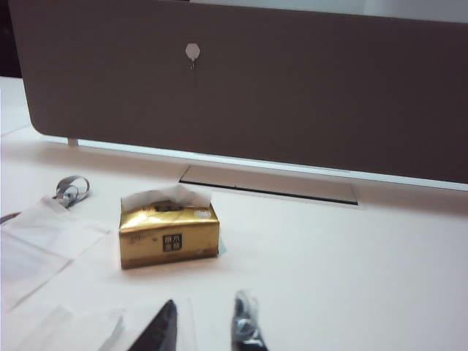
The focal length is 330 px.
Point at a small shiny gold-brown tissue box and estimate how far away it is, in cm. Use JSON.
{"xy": [168, 236], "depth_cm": 45.0}
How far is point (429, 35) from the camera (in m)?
0.630
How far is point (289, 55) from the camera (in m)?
0.679
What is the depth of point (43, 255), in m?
0.459
